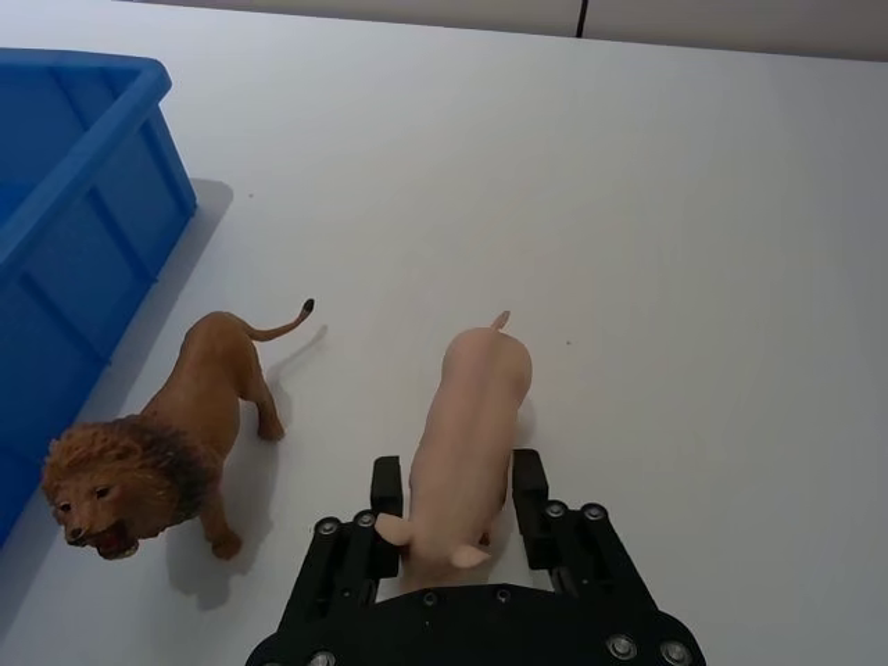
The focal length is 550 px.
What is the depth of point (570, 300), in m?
0.251
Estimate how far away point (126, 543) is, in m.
0.131
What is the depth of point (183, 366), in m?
0.168
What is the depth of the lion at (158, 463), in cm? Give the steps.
Actual size ~ 7.9 cm
Edges: (122, 558), (216, 312)
Size in the image = sqrt((216 - 122)**2 + (558 - 312)**2) = 263 px
Depth = focal length * actual size / size in the image = 550 * 7.9 / 263 = 16.5 cm
